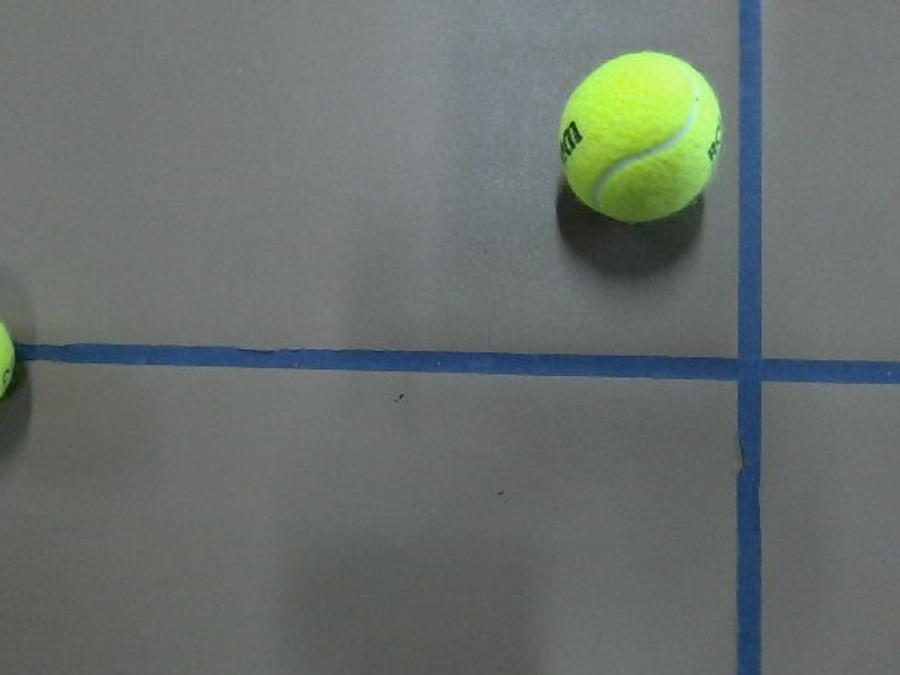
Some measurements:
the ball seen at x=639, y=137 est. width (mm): 64
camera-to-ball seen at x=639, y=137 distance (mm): 281
